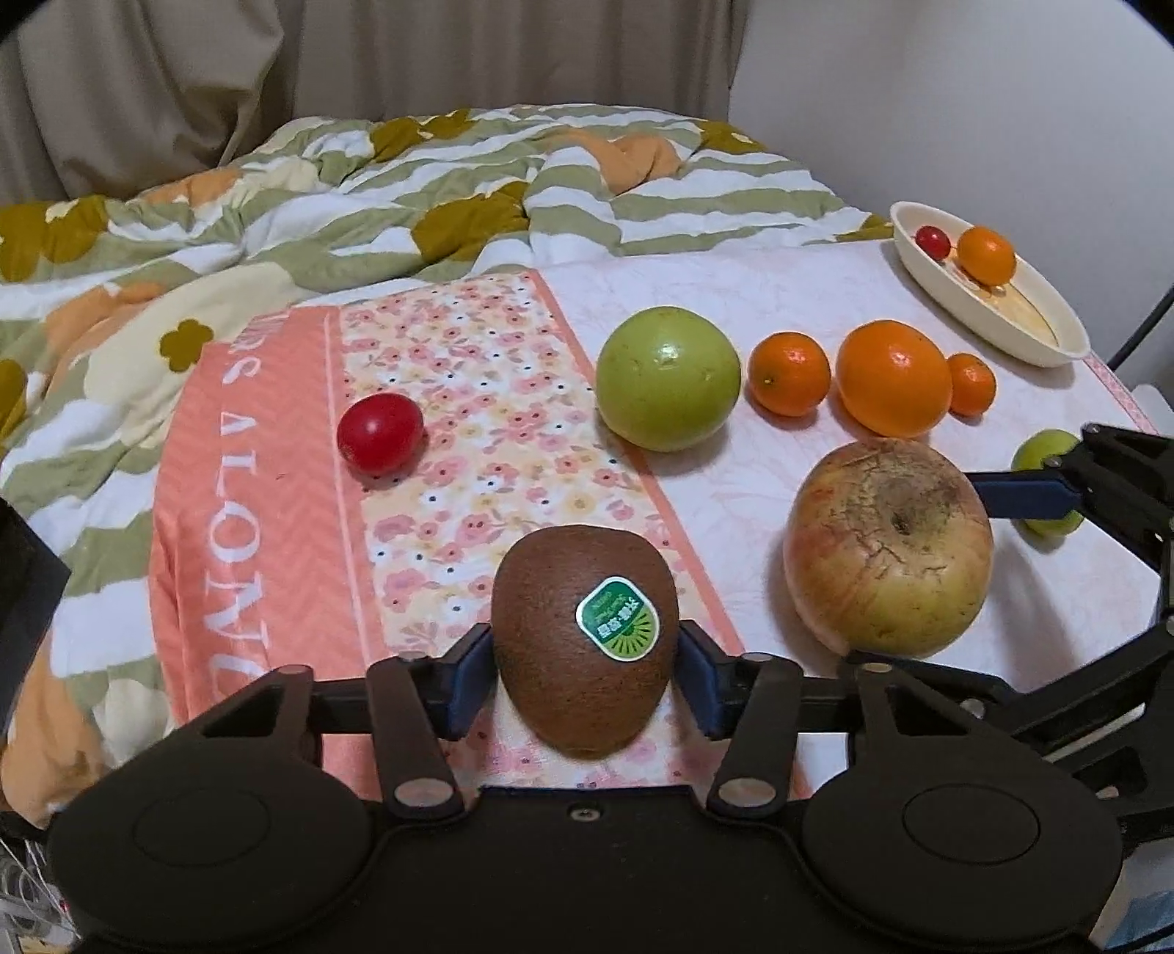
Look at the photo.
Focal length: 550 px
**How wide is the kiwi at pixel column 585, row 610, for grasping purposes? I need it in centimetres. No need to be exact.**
Approximately 5 centimeters

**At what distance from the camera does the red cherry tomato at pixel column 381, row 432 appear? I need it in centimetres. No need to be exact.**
Approximately 19 centimeters

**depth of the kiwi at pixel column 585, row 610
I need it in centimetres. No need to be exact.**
Approximately 13 centimeters

